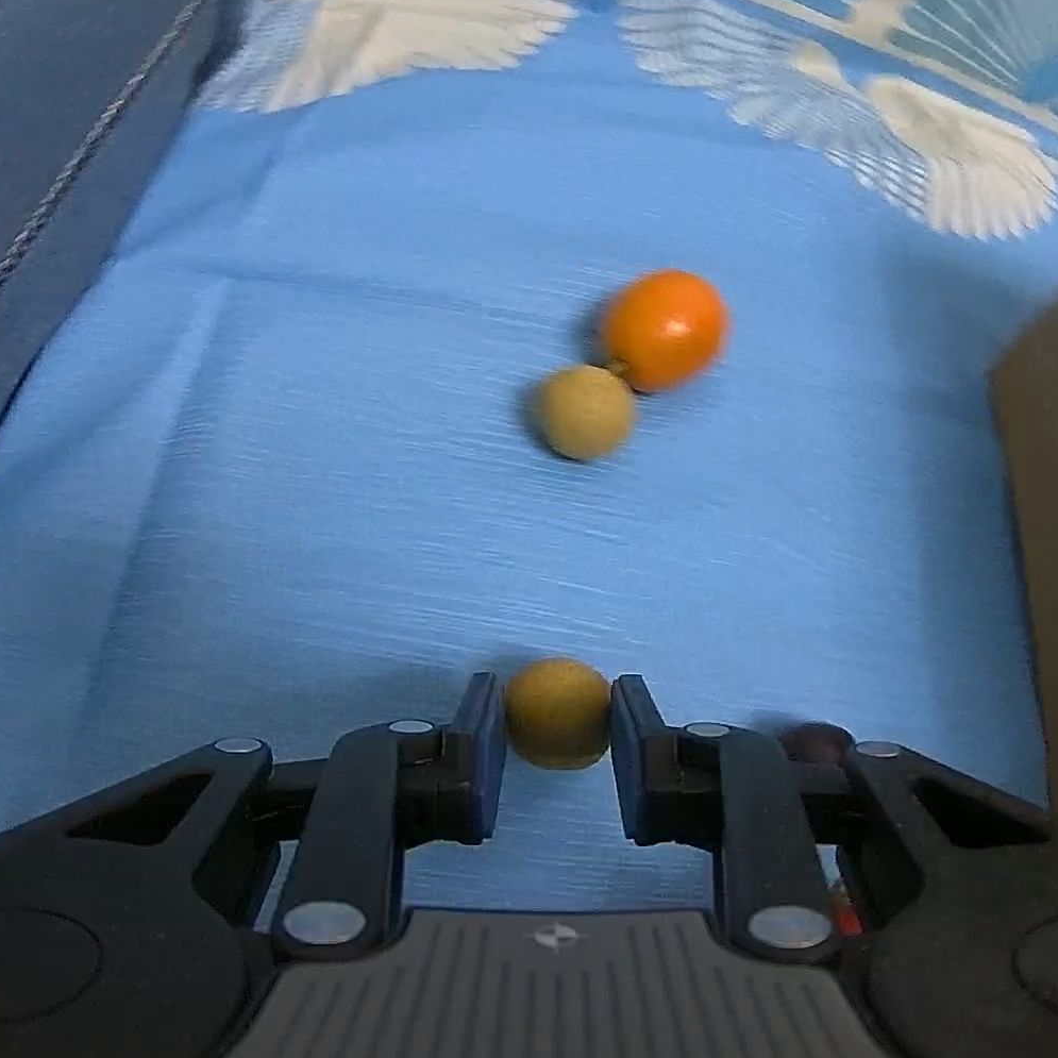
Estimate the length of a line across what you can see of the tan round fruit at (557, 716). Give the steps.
Real span ≈ 2.2 cm
Edges: (557, 657), (557, 770)
Span in pixels = 770 - 657 = 113 px
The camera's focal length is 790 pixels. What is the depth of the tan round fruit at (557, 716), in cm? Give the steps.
Distance from the camera = focal length * real span / span in pixels = 790 * 2.2 / 113 = 15.4 cm
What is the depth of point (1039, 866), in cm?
6.1
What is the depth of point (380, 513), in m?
0.214
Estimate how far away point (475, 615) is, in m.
0.205
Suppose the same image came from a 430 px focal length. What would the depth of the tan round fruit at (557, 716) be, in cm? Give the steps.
Distance from the camera = focal length * real span / span in pixels = 430 * 2.2 / 113 = 8.4 cm
